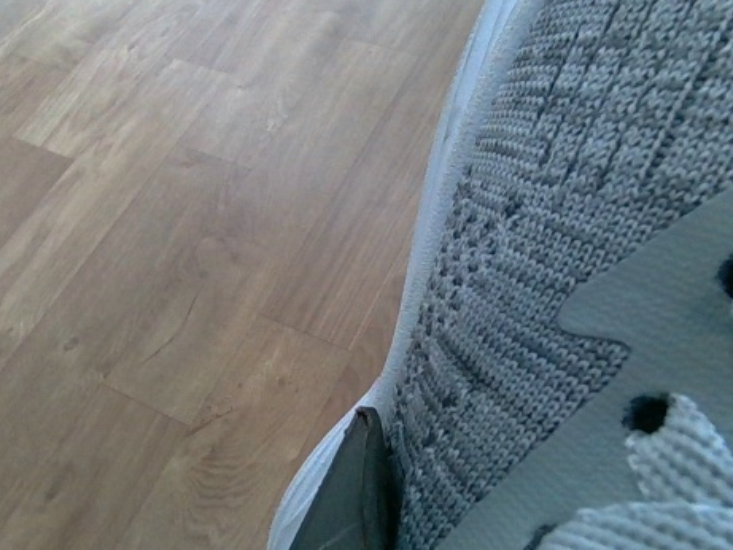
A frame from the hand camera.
Operator: Give me the depth of the surface at 616,509. Report lengths in m. Round it.
Robot: 0.06 m
Operator: Give me the depth of the surface at 399,450. Report lengths in m. Round it.
Robot: 0.08 m
Operator: Give me the depth of the surface at 635,318. Report lengths in m. Round it.
Robot: 0.06 m
Operator: Give me the depth of the surface at 555,10. Report lengths in m. Round it.
Robot: 0.08 m
Operator: Give me the depth of the surface at 562,236. Report lengths in m. Round it.
Robot: 0.07 m
Operator: Give me the depth of the surface at 541,531. Report lengths in m. Round it.
Robot: 0.06 m
Operator: Is the gap between the camera and the surface at 674,344 smaller than 0.095 m? Reply YES or NO.
Robot: YES
